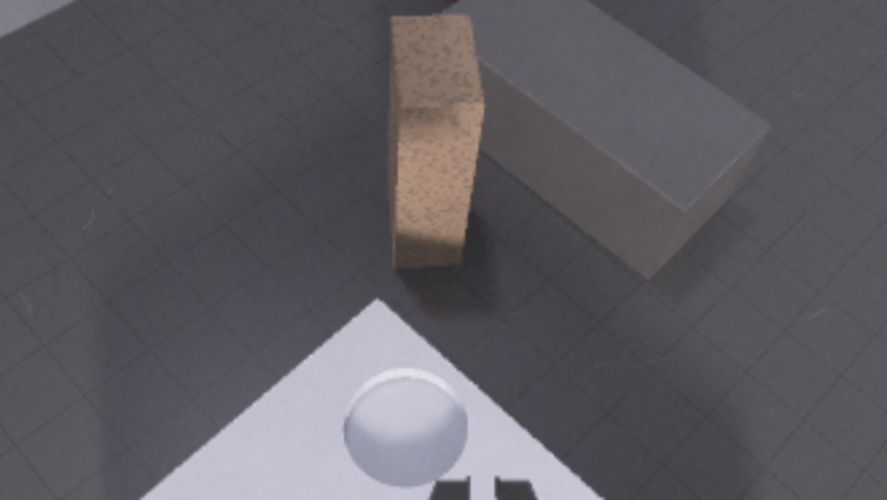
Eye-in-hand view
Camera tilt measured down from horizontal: 58°
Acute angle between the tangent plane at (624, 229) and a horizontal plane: 90°
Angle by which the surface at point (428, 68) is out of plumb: 90°
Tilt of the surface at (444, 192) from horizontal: 90°
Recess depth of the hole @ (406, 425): 0.2 inches
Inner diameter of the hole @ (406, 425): 1.3 inches
